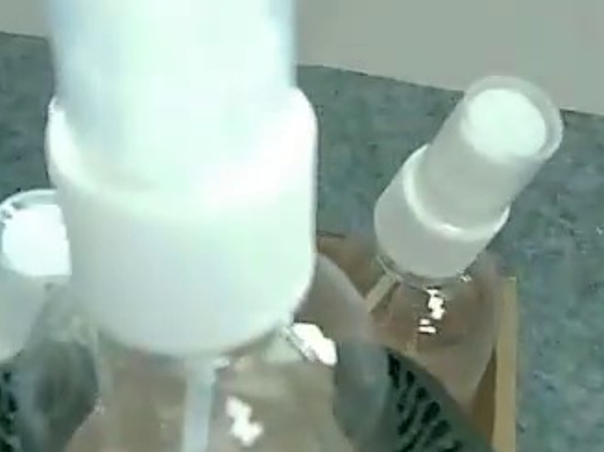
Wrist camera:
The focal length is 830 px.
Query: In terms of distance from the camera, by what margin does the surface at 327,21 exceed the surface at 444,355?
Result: That's about 144 millimeters.
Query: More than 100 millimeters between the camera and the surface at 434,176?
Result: Yes.
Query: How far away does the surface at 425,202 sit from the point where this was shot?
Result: The camera is 161 millimeters from the surface at 425,202.
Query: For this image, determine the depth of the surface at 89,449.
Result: Maybe 94 millimeters.
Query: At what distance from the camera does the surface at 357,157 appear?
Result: Its depth is about 328 millimeters.
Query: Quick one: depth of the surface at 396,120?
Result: Roughly 340 millimeters from the viewpoint.
